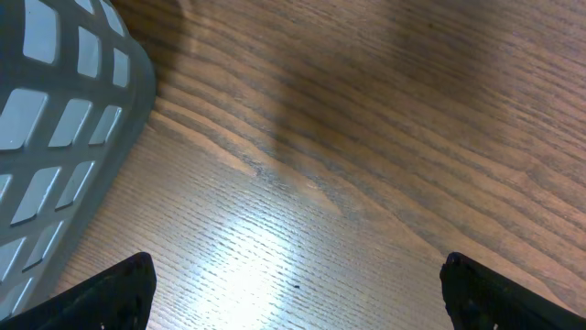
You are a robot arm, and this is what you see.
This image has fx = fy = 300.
(1) Taking depth into account, what's the distance between the surface at x=58, y=24 and the surface at x=116, y=199?
Solution: I'd say 0.131 m.
(2) Next, the distance between the surface at x=37, y=158 and the surface at x=89, y=31.
Solution: They're about 0.053 m apart.
(3) Quick one: the surface at x=565, y=167 or the surface at x=58, y=24, which is farther out from the camera?
Solution: Farther: the surface at x=565, y=167
(4) As seen in the photo, which lies farther from the camera: the surface at x=37, y=158 or the surface at x=415, y=220?
Solution: The surface at x=415, y=220, by depth.
(5) I want to know how far the surface at x=116, y=199 is from the camera.
Solution: Estimated at 0.203 m.
(6) Which one is more in the foreground, the surface at x=89, y=31 or the surface at x=380, y=191?
Solution: It looks like the surface at x=89, y=31 is nearer.
(7) Estimate the real-world distance between the surface at x=565, y=167 and the surface at x=380, y=191.
Solution: That's roughly 0.110 m.
